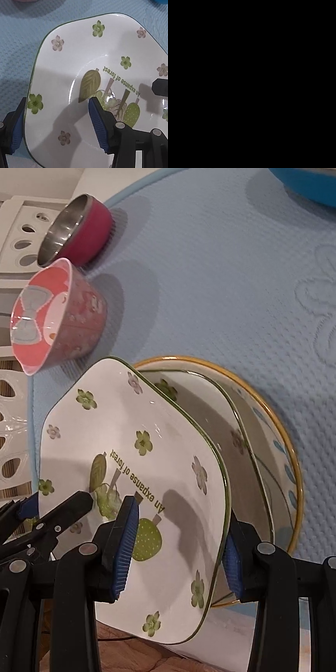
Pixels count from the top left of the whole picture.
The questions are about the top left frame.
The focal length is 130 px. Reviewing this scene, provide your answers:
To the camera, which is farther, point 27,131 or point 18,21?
point 18,21

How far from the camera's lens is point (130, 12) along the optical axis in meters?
0.232

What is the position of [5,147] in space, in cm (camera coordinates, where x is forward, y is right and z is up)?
(6.2, -4.5, -4.1)

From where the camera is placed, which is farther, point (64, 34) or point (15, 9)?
point (15, 9)

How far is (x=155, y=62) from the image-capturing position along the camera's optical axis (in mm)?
161

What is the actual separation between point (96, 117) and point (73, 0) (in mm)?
187

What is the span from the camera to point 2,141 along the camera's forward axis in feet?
0.206

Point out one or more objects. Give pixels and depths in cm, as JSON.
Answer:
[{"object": "square floral plate", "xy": [103, 56], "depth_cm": 14.1}]

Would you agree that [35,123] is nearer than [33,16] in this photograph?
Yes

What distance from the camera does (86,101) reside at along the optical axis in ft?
0.438

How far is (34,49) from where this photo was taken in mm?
164

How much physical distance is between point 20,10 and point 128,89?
18.9 cm

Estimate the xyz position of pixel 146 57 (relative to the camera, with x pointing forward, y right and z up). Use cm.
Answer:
(15.9, 8.4, 3.2)

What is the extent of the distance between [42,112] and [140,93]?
0.124 metres

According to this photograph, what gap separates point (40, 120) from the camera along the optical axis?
0.099 metres

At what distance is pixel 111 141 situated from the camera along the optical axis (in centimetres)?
7.7

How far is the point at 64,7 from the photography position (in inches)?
7.12

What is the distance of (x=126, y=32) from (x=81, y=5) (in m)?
0.103
